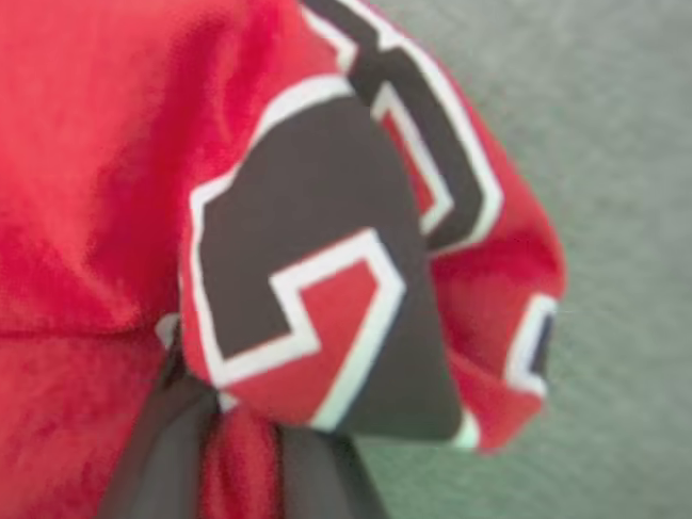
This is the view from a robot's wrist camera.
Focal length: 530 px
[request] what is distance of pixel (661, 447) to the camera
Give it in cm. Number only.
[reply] 10.2
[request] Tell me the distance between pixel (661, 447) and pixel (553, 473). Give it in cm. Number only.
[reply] 1.9
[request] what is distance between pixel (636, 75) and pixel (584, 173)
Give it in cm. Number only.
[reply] 1.8
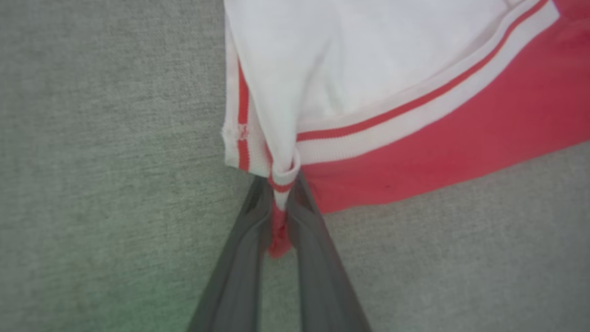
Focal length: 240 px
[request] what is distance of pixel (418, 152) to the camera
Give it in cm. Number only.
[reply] 10.3
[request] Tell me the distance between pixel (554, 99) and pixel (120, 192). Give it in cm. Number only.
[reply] 19.9
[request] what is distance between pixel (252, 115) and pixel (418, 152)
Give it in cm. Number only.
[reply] 7.1
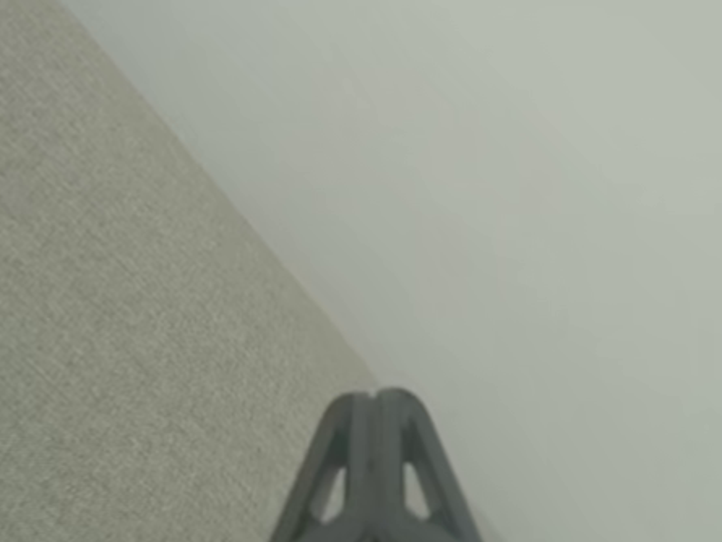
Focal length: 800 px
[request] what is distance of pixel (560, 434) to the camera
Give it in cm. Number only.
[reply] 70.2
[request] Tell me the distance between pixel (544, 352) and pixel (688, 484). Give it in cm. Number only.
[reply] 20.9
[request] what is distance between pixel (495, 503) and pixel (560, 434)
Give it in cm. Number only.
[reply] 10.3
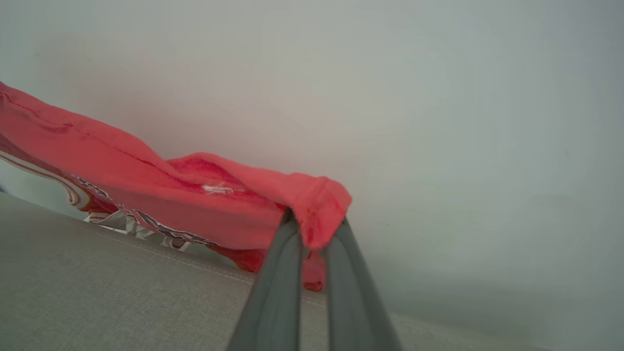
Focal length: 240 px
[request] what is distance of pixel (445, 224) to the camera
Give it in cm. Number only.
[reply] 28.6
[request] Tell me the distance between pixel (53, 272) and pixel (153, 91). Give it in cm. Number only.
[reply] 20.7
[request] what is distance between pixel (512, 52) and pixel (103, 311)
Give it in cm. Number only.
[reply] 38.2
